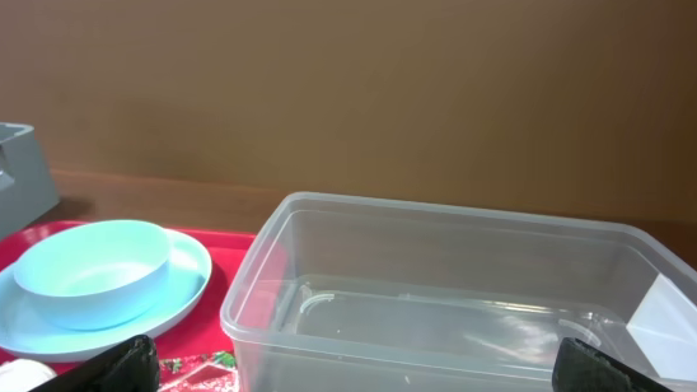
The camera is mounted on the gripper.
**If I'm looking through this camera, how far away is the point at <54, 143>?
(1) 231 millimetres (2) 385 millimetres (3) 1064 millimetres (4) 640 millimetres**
4

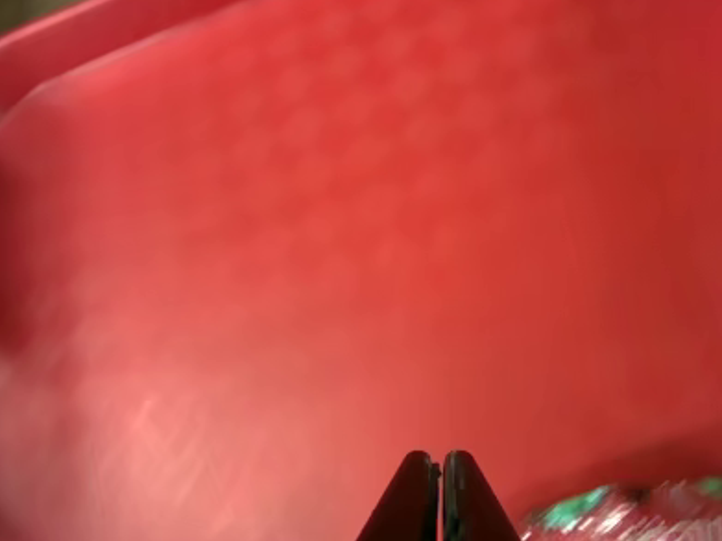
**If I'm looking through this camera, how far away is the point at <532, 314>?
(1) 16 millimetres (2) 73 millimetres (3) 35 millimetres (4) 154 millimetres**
4

